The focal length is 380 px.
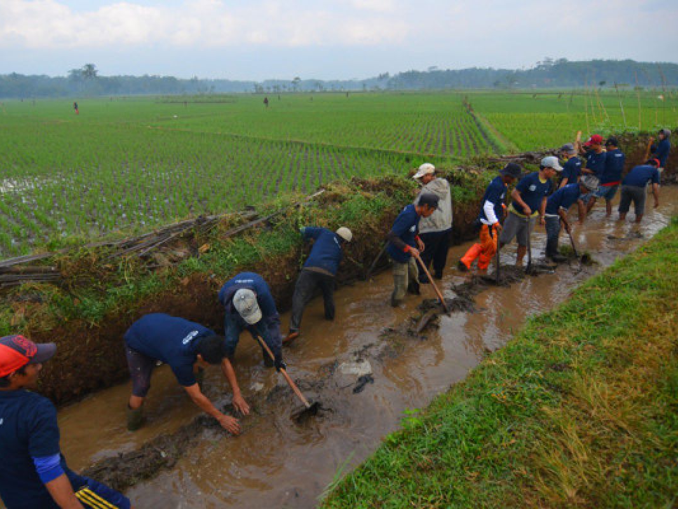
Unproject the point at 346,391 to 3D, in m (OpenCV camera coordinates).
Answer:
(0.08, 1.48, 4.11)

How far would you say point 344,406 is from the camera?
12.8 ft

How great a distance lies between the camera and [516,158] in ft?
33.8

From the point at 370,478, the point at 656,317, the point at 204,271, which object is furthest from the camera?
the point at 204,271

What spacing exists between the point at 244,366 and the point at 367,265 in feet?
9.60

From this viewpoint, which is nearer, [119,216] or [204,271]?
[204,271]

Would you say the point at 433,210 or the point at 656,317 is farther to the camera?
the point at 433,210

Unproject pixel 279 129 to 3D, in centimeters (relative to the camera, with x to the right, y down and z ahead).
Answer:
(-374, -779, 2359)

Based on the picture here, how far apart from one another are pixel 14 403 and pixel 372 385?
10.2 feet

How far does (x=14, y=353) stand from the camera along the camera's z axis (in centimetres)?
199

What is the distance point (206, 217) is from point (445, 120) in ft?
81.0

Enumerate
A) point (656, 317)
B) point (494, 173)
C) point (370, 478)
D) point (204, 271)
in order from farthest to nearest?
point (494, 173) > point (204, 271) > point (656, 317) > point (370, 478)

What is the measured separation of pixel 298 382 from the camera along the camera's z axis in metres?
4.24

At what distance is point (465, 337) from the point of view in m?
5.00

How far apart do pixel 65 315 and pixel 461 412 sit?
401 cm

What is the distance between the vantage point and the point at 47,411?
202cm

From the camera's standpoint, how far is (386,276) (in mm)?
6849

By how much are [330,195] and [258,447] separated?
174 inches

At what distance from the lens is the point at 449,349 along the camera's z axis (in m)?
4.79

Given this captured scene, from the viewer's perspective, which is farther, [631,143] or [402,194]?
[631,143]

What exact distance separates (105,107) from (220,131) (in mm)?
35702

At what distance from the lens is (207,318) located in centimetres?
493

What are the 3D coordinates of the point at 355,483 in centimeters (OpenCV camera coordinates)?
(11, 159, 264)
